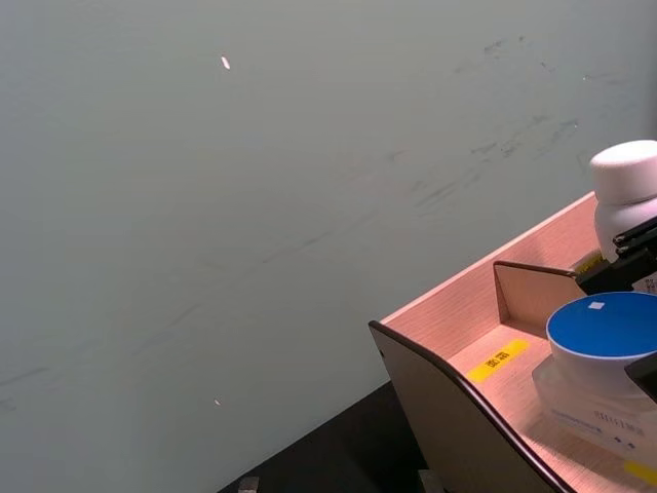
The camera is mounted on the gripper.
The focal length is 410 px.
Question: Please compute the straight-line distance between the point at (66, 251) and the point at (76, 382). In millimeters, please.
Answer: approximately 117 mm

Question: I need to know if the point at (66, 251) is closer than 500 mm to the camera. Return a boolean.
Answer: true

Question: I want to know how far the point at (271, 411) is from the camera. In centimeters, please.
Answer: approximately 41.5 cm

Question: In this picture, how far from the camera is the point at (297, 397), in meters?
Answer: approximately 0.422 m

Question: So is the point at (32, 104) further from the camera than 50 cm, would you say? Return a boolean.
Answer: false

